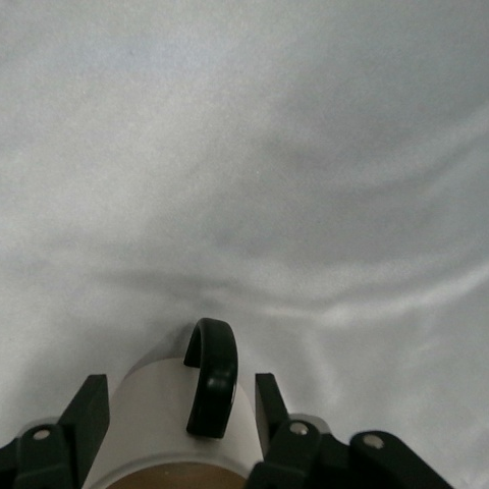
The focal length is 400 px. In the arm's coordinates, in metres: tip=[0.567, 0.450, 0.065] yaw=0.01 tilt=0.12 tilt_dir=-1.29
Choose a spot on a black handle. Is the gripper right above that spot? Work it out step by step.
Black handle: pixel (211, 354)
Going straight down, the gripper lands at: (184, 326)
Offset right in the picture: about 0.012 m
Offset up in the picture: about 0.020 m (as if seen from straight overhead; perspective puts the point's pixel below the landing spot)
Picture right, in the arm's axes = (cos(yaw), sin(yaw)) = (cos(0.01), sin(0.01)) = (1.000, 0.010)
Picture up, in the arm's axes = (-sin(yaw), cos(yaw)) = (-0.010, 1.000)
Move = offset right * picture right + offset up * picture up = 0.012 * (1.000, 0.010) + 0.020 * (-0.010, 1.000) = (0.012, 0.020) m
Target = tip + move = (0.567, 0.450) + (0.012, 0.020) = (0.579, 0.470) m
Distance to move = sqrt(0.012^2 + 0.020^2) = 0.023 m
Lined up (within 0.02 m)? 0.023 >= 0.02, so no
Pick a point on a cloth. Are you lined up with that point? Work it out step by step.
Cloth: pixel (109, 173)
Going straight down, the gripper lands at: (184, 326)
Offset right in the picture: about -0.037 m
Offset up in the picture: about 0.086 m
Picture right, in the arm's axes = (cos(yaw), sin(yaw)) = (cos(0.01), sin(0.01)) = (1.000, 0.010)
Picture up, in the arm's axes = (-sin(yaw), cos(yaw)) = (-0.010, 1.000)
Move = offset right * picture right + offset up * picture up = -0.037 * (1.000, 0.010) + 0.086 * (-0.010, 1.000) = (-0.038, 0.086) m
Target = tip + move = (0.567, 0.450) + (-0.038, 0.086) = (0.529, 0.536) m
Distance to move = sqrt((-0.038)^2 + 0.086^2) = 0.094 m
Lined up (within 0.02 m)? 0.094 >= 0.02, so no
